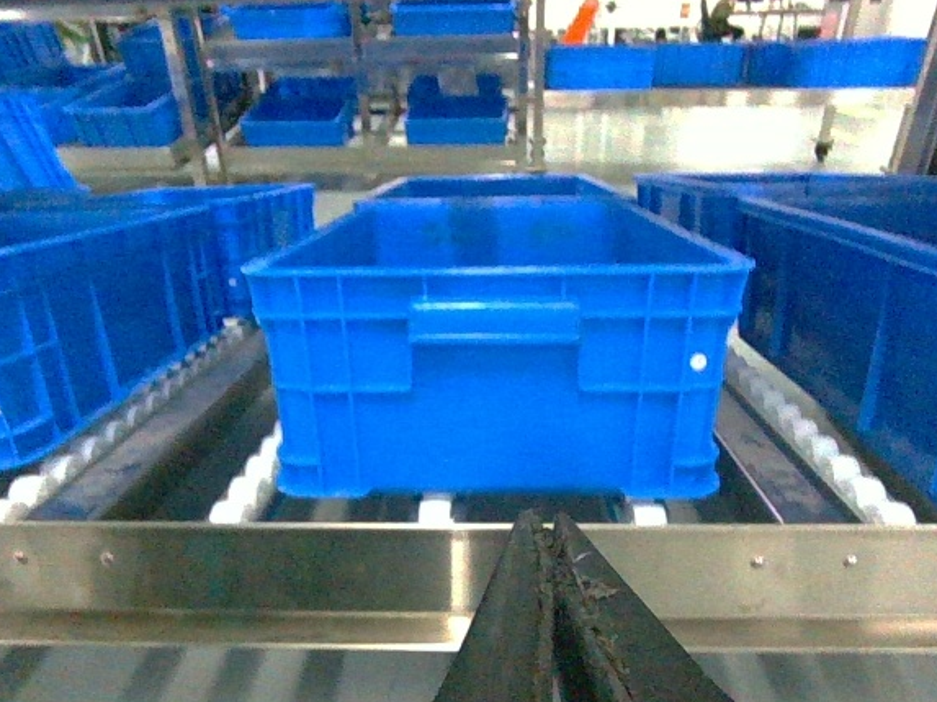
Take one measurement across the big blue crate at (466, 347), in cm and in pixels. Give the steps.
Physical size ≈ 29.0 cm
Edges: (270, 346), (724, 349)
Apparent size = √((724 − 270)² + (349 − 346)²) = 454 px
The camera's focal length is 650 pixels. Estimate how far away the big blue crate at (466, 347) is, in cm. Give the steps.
Distance = focal length × physical size / apparent size = 650 × 29.0 / 454 = 41.5 cm
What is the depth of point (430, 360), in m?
0.41
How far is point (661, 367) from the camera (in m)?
0.41
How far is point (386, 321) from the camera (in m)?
0.41
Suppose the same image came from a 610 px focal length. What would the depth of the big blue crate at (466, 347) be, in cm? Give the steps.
Distance = focal length × physical size / apparent size = 610 × 29.0 / 454 = 39.0 cm
